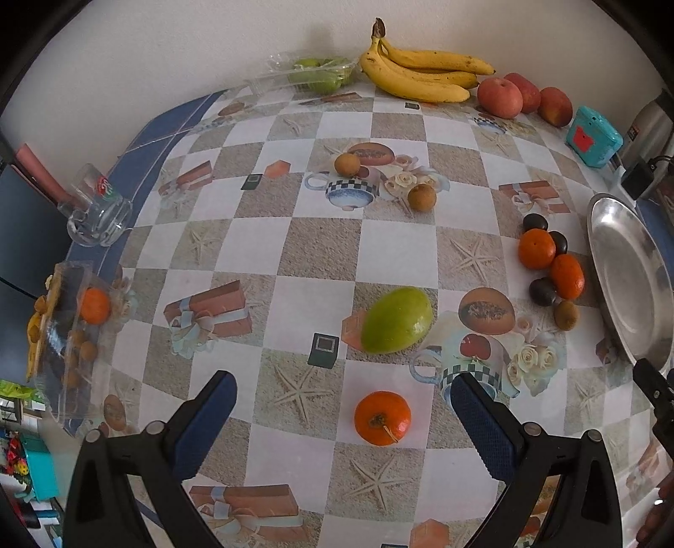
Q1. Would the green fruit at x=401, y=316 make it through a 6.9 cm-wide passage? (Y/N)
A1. Y

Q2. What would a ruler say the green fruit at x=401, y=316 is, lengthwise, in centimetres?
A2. 5.2

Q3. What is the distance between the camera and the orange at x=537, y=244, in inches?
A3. 6.8

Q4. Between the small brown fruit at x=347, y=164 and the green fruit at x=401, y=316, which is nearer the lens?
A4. green fruit

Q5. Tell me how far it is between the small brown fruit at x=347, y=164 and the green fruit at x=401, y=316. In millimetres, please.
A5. 163

